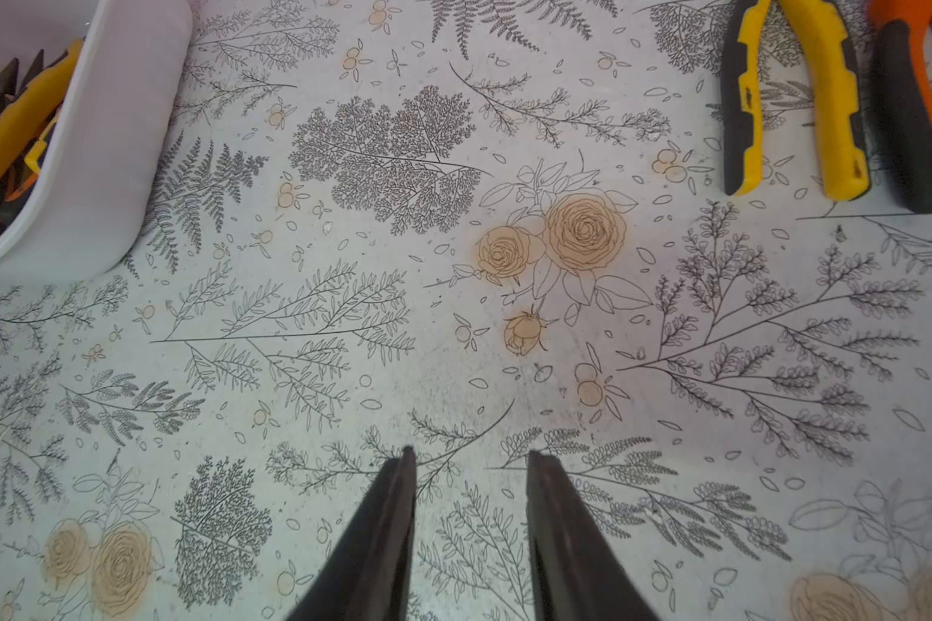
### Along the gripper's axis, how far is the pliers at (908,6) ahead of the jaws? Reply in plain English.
The forward distance from the fingertips along the gripper's axis to the pliers at (908,6) is 0.143 metres.

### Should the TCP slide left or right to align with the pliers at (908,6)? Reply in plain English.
To bring the tool in line with the pliers at (908,6), nudge it right.

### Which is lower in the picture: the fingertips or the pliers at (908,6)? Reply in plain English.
In the picture, the fingertips appear lower than the pliers at (908,6).

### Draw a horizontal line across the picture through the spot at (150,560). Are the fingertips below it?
No.

